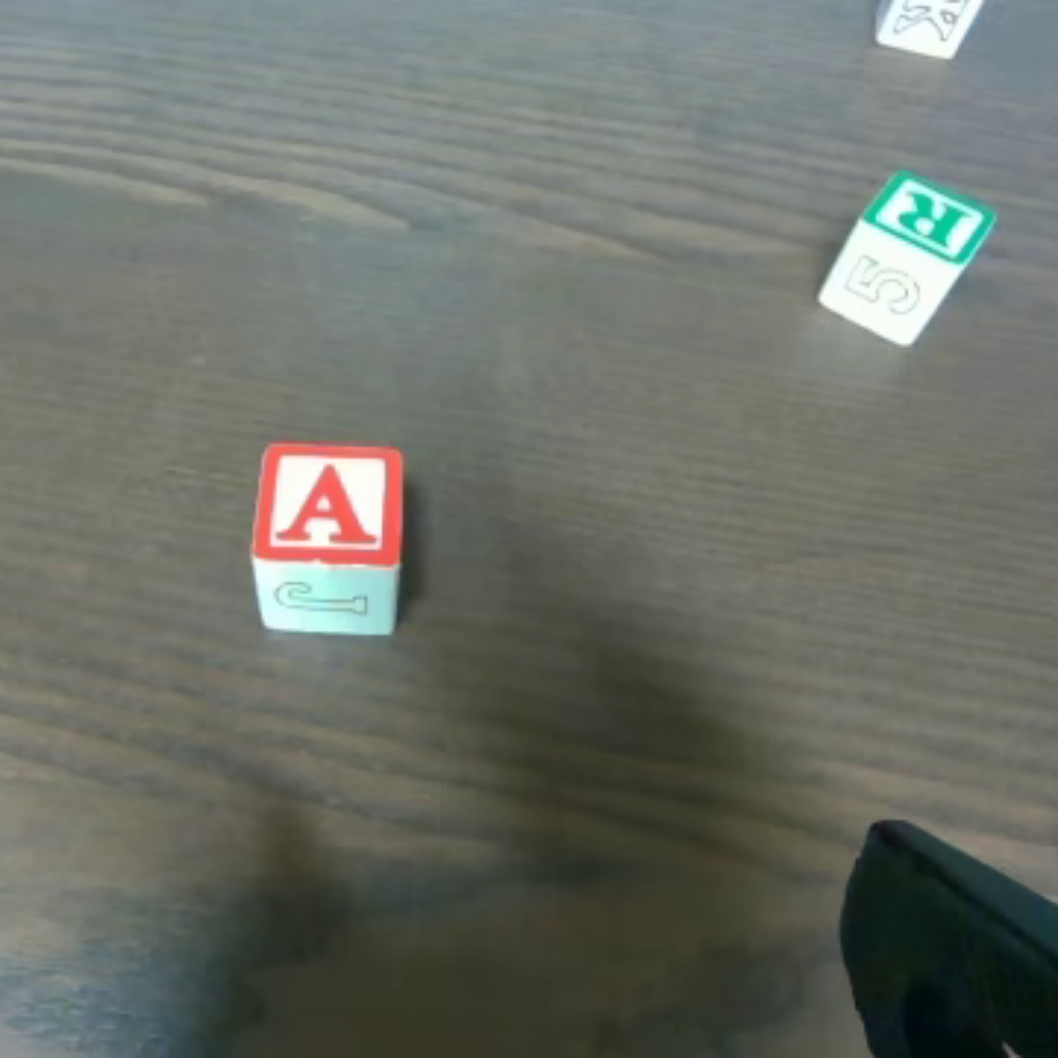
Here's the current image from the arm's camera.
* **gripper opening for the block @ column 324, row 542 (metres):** 0.030
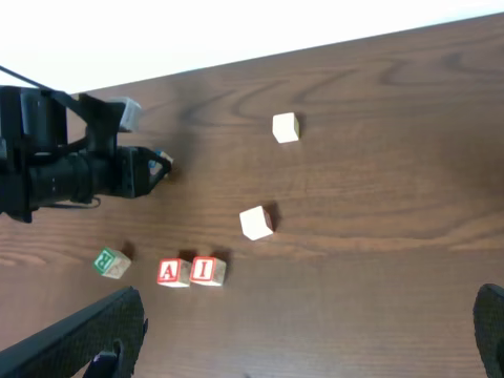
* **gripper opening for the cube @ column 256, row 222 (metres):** 0.037
